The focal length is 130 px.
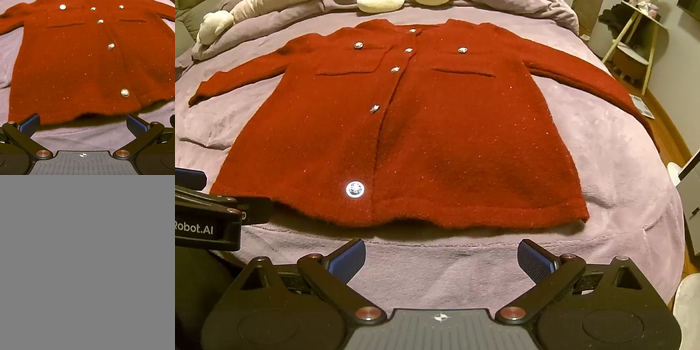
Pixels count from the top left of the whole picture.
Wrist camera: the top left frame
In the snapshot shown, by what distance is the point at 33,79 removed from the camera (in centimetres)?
26.5

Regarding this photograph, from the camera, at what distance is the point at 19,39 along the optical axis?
348mm

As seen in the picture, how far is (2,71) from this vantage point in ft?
0.962

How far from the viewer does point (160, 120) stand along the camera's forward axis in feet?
0.834

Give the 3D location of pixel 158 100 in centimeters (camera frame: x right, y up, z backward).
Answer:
(14.6, -2.7, -25.0)

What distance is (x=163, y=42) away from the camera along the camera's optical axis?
327mm

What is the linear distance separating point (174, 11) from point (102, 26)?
1.395ft

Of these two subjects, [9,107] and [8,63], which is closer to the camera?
[9,107]

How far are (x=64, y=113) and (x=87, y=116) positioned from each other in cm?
4.4

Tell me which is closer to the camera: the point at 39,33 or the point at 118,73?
the point at 118,73

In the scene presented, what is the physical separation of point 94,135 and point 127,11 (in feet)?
1.389

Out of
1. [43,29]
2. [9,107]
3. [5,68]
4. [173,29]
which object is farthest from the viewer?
[173,29]

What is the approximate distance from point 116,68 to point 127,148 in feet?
0.751

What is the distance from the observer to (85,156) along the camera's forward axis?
62 millimetres

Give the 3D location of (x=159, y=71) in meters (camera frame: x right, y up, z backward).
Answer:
(0.171, 0.036, -0.286)

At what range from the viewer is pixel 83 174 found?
0.163ft

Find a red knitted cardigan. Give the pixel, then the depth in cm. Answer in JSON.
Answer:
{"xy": [82, 56], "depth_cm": 29.7}

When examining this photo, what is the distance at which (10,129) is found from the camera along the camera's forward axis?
7.9cm
